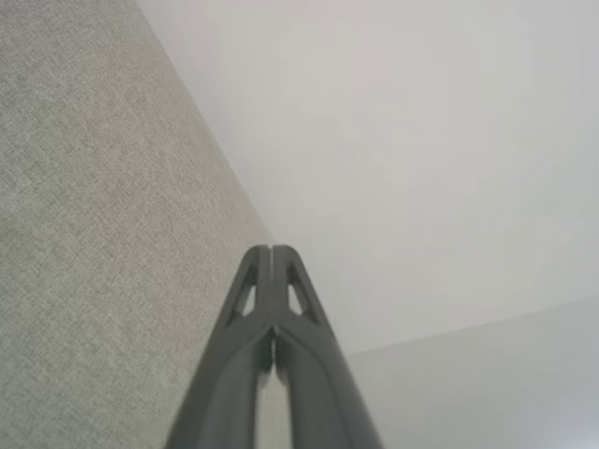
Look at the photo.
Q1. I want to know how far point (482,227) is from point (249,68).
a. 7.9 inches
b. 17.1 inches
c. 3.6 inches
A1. b

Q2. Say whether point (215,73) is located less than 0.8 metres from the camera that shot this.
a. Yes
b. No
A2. a

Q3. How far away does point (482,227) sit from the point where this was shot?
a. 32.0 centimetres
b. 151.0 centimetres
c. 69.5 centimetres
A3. c

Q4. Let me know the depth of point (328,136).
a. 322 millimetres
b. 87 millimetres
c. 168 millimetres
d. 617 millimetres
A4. d

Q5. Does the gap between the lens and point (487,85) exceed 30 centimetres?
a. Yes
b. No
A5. a

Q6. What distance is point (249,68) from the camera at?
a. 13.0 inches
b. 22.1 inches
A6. b

